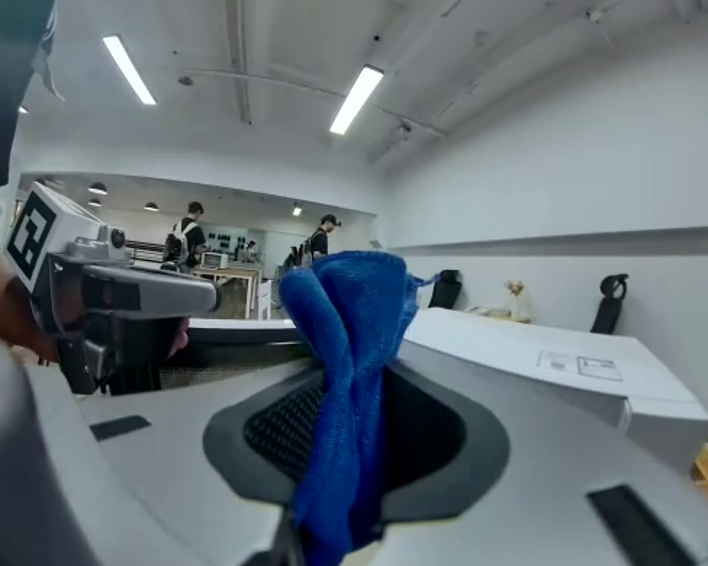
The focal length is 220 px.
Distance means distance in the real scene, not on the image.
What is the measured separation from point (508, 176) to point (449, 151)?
3.261 feet

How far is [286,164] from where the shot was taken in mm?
3247

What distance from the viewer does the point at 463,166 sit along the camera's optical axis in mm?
2175

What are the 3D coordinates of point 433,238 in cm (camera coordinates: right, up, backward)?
(106.5, 57.8, -278.3)

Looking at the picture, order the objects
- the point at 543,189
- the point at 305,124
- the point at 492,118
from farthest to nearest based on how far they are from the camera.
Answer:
the point at 305,124
the point at 492,118
the point at 543,189

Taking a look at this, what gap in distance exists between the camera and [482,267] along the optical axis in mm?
2150

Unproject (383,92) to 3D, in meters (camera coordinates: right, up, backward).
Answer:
(0.363, 2.323, -2.059)

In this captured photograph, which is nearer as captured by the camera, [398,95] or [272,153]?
[398,95]

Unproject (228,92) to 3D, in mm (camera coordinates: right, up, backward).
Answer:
(-1862, 2677, -2180)

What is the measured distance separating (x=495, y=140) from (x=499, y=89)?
54.6 centimetres

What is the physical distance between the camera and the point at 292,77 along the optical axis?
6.526 feet

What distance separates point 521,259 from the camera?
67.48 inches

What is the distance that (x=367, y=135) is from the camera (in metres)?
3.048

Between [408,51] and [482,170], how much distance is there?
148.0 cm

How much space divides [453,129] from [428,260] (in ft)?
5.929

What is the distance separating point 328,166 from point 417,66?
2205 millimetres

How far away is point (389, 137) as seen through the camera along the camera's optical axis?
117.82 inches

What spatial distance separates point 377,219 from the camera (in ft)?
12.674

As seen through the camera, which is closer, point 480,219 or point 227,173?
point 480,219

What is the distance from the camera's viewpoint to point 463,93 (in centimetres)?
162.5

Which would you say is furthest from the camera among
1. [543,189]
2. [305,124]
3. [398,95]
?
[305,124]

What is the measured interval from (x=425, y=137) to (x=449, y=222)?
1.350m
